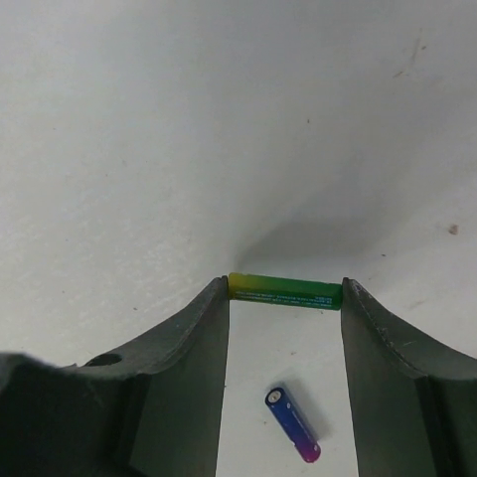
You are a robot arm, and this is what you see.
Q1. Give the horizontal offset in the image from the fingertips to the green battery located at (259, 288). I need it in centimeters. Positive means left.
A1. 1.0

Q2. Tell me how far the end effector's fingertips are from the blue-purple battery located at (281, 406). I need it in centimeters.
A2. 6.5

Q3. In this picture, how far from the camera is the green battery located at (259, 288), in centimeters?
A3. 14.1

